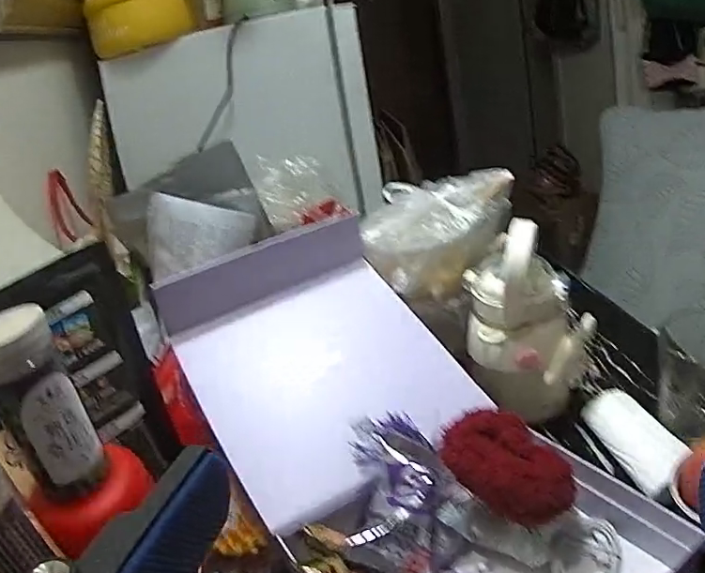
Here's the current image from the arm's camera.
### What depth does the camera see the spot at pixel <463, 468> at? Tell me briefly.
38.1 centimetres, roughly.

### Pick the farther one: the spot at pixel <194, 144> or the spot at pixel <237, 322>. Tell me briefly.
Farther: the spot at pixel <194, 144>

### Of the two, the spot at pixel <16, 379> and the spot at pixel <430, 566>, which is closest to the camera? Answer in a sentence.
It looks like the spot at pixel <16, 379> is nearer.

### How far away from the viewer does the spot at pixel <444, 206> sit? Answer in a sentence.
The depth is 61.0 centimetres.

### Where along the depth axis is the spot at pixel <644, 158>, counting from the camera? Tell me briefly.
About 93.3 centimetres.

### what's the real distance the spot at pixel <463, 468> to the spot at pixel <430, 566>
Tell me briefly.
About 7.6 centimetres, straight-line.

